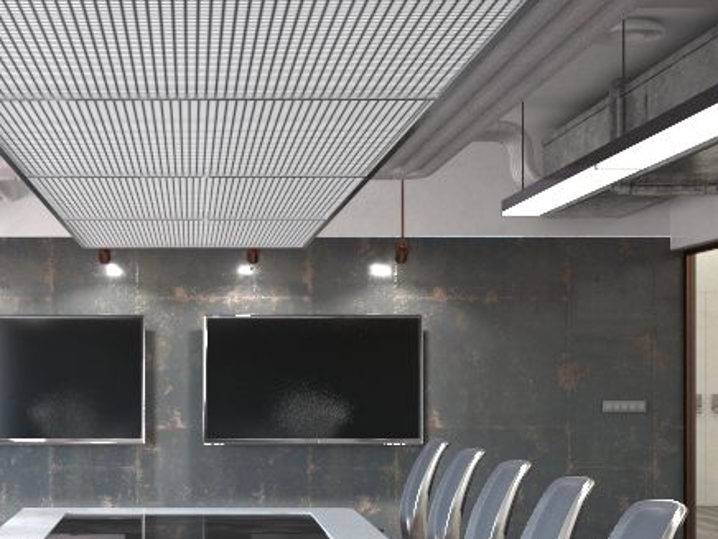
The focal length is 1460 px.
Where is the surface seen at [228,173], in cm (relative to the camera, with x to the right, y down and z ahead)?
(-51, -37, 567)

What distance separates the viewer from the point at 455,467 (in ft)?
23.6

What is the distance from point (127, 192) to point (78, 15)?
3140mm

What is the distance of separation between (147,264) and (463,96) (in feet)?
14.8

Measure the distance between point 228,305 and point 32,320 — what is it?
1460 mm

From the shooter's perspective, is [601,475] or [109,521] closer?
[109,521]

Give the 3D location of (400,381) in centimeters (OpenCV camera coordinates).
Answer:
(30, 83, 1085)

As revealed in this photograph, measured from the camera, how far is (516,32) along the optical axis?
5.64 meters

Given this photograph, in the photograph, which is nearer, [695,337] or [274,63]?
[274,63]

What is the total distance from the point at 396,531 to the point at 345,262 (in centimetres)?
204

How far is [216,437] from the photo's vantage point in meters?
10.7

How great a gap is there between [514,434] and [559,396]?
435 millimetres

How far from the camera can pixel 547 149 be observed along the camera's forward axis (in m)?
11.1

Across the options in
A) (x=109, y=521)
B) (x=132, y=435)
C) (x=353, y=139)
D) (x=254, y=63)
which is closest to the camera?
(x=254, y=63)

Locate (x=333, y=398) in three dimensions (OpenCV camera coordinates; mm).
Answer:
(-189, 947, 10785)

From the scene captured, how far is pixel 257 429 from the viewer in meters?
10.7

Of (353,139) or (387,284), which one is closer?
(353,139)

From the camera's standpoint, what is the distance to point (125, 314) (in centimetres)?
1078

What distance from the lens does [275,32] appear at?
3.37m

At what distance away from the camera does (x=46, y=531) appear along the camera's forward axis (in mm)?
6995

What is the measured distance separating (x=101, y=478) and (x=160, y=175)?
18.1 ft

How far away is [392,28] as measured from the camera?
11.0ft

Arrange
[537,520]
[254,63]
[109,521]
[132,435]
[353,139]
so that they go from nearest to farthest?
[254,63] → [353,139] → [537,520] → [109,521] → [132,435]
